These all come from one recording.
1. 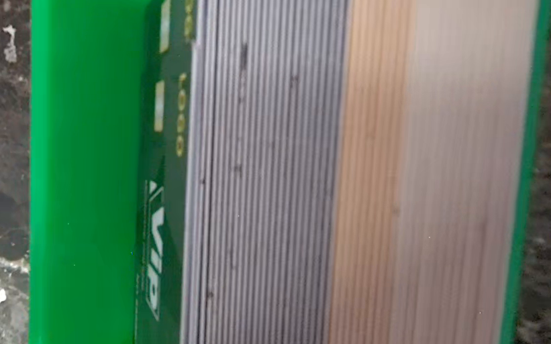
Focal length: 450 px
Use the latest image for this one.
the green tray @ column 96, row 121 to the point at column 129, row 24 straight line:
2.7 cm
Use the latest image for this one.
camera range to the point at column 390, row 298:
7.9 cm
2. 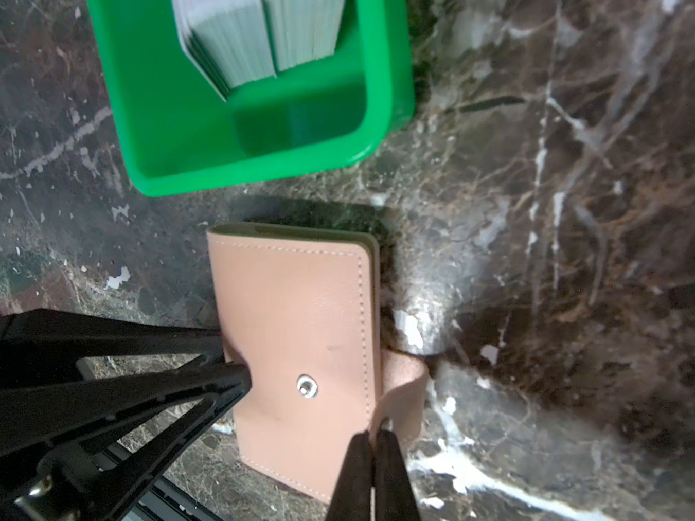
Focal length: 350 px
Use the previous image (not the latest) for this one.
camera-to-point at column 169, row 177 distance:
9.3 cm
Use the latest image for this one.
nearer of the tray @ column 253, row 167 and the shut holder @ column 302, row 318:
the tray
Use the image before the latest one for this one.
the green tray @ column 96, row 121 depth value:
11.0 cm
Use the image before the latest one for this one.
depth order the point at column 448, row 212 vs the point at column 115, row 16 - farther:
the point at column 115, row 16
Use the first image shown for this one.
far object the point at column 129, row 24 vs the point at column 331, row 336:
the point at column 129, row 24
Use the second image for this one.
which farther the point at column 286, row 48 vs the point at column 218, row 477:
the point at column 218, row 477
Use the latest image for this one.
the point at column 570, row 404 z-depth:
9.9 cm
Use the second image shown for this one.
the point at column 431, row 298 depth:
11.5 cm
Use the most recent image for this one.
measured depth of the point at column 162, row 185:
11.0 cm
